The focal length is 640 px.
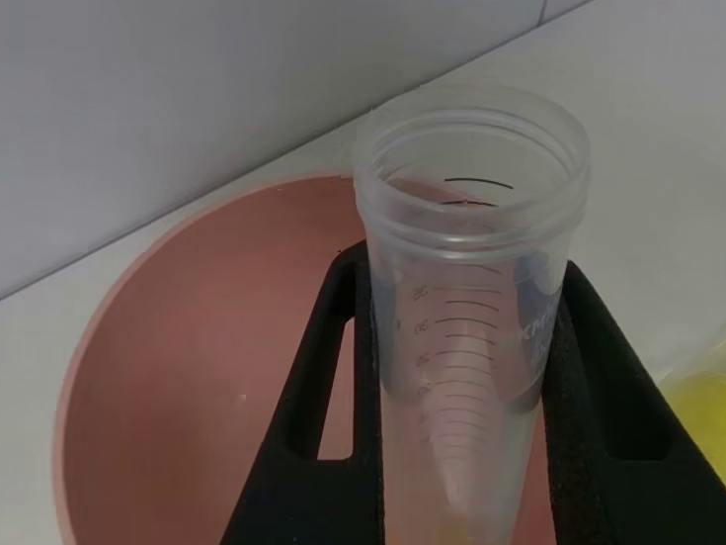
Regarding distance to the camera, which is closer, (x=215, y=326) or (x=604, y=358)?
(x=604, y=358)

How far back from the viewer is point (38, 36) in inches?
7.95

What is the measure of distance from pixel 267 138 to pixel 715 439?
0.229 meters

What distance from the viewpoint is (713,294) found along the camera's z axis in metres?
0.277

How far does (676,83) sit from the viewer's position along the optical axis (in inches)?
13.28

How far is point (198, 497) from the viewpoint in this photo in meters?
0.206

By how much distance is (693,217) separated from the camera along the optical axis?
11.69 inches

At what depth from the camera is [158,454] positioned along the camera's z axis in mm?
200

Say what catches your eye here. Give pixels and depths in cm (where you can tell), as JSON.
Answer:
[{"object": "pink bowl", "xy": [187, 381], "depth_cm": 21.6}, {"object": "drained yellow tube", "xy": [464, 331]}]

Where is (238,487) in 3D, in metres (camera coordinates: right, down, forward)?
(-0.042, 0.073, 0.218)

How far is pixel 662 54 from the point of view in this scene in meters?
0.348

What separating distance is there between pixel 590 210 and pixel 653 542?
254mm

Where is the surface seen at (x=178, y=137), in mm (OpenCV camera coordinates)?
(-75, -55, 268)

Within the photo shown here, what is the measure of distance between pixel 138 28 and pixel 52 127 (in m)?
0.046

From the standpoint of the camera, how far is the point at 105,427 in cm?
18.3

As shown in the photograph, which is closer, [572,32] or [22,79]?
[22,79]

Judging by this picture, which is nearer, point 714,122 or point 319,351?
point 319,351

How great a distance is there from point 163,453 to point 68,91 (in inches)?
4.93
